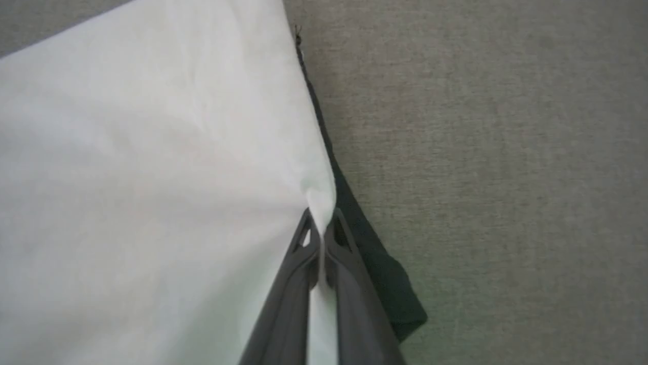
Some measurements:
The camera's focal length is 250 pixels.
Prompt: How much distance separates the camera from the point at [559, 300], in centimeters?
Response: Around 11.7 cm

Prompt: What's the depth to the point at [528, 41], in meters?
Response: Around 0.138 m

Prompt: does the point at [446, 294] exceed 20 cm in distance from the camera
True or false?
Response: False

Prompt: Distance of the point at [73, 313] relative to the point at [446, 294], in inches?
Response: Around 7.2 in

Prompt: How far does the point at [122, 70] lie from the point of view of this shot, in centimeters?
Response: Around 13.3 cm

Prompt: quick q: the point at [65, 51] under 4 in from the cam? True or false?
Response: False

